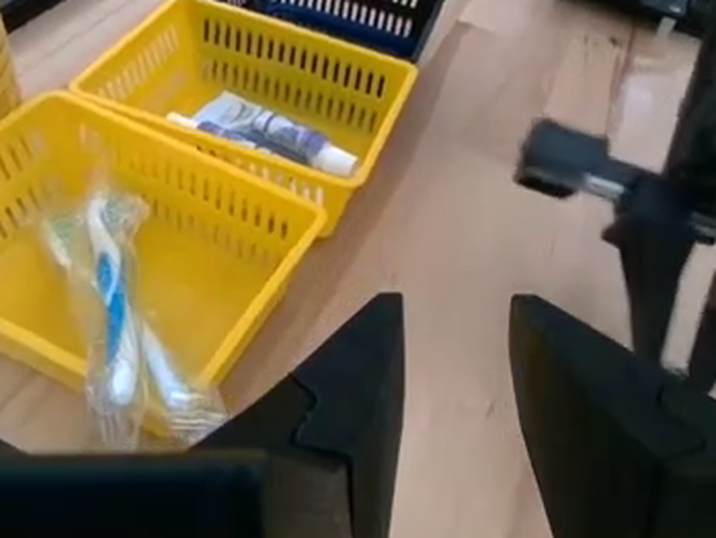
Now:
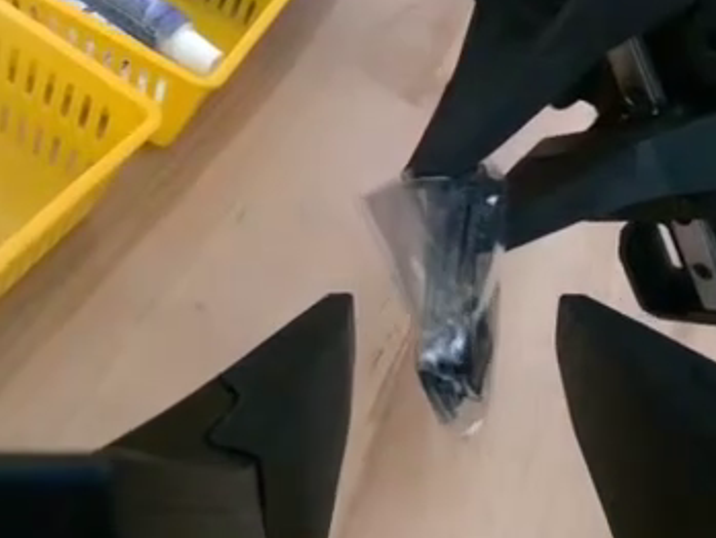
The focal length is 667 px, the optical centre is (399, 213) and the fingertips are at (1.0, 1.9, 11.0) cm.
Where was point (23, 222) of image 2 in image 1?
[247, 305]
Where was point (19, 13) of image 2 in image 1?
[217, 160]
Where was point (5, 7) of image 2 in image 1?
[208, 158]
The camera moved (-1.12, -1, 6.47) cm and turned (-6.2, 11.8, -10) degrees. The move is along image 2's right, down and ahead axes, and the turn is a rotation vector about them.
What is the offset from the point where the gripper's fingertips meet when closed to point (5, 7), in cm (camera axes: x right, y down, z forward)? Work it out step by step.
In image 1: (208, 158)
Lens distortion: too large to triangulate
Estimated depth: about 21.2 cm
Right of the camera: about -12.7 cm
Down from the camera: about -6.6 cm
Offset = (right, down, depth) - fingertips = (-12.7, -6.6, 21.2) - (1.0, 1.9, 11.0) = (-13.7, -8.5, 10.2) cm
Between the fingers? no
